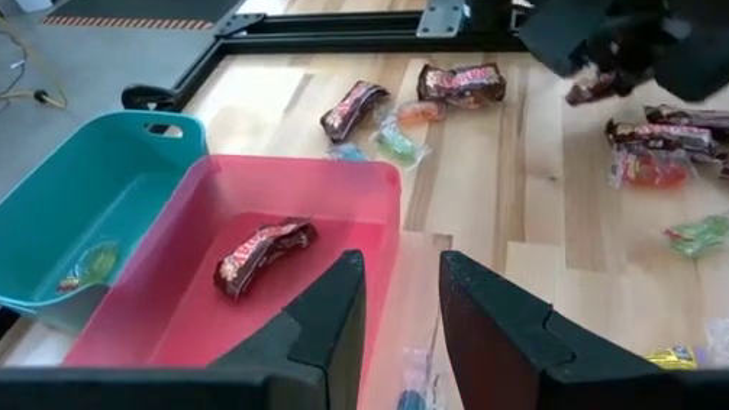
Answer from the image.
Q1. Looking at this photo, what's the depth of the red bin at (205, 303) (centimeters)?
A1. Close to 39cm.

Q2. Looking at this photo, what's the depth of the spot at (29, 76) (centimeters)?
A2. Close to 275cm.

Q3. Looking at this photo, what's the depth of the spot at (267, 18) (centimeters)?
A3. Close to 68cm.

Q4. Looking at this photo, what's the depth of the spot at (232, 228) (centimeters)?
A4. Close to 44cm.

